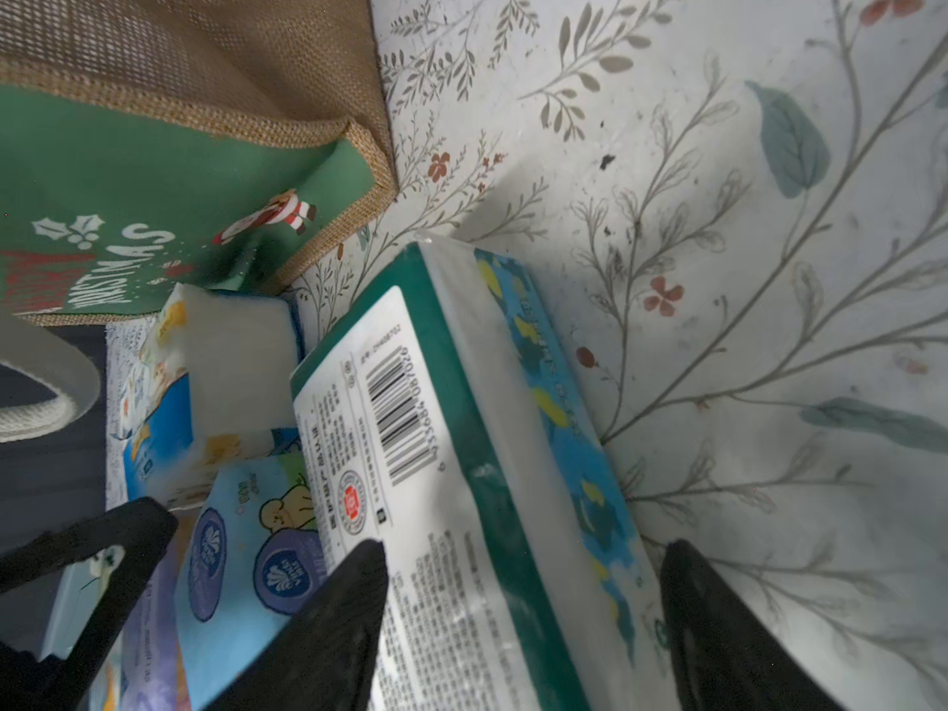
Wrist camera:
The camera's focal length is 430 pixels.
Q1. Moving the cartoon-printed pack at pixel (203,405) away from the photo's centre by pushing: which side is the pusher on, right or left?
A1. right

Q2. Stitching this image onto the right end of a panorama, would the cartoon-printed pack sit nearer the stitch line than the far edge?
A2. yes

